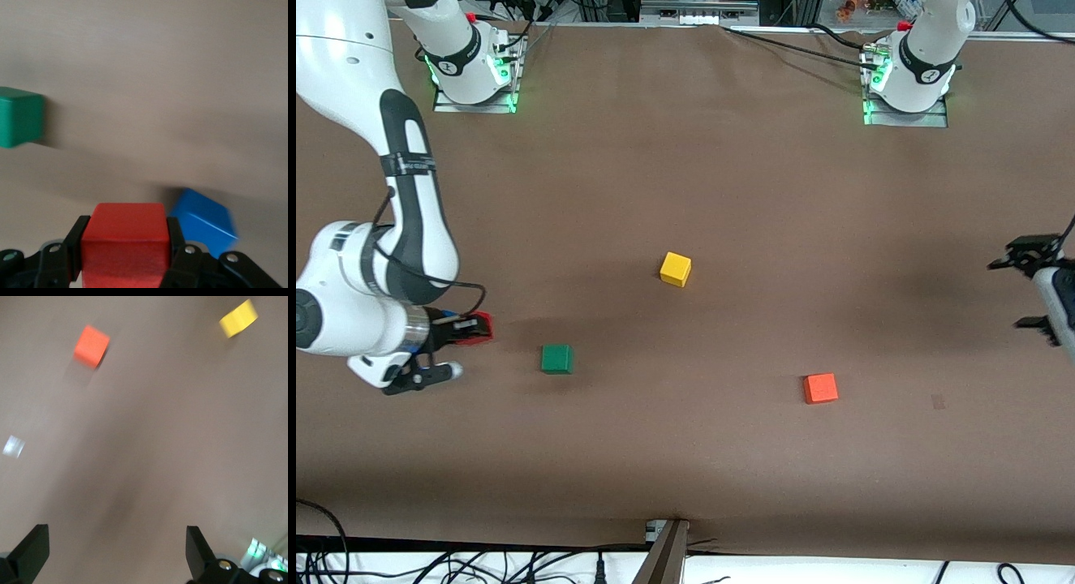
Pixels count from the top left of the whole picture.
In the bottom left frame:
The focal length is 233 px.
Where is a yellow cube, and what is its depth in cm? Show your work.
Location: (238, 318)
Endpoints: (232, 310), (245, 328)
Size in pixels = √((245 - 232)² + (328 - 310)²) = 22 px
Actual size ≈ 5.2 cm
Distance from the camera = focal length × actual size / size in pixels = 233 × 5.2 / 22 = 55.1 cm
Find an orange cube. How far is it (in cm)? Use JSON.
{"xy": [90, 346], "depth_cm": 43.7}
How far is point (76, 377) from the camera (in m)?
0.472
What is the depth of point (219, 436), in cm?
58.9
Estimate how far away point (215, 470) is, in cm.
58.9
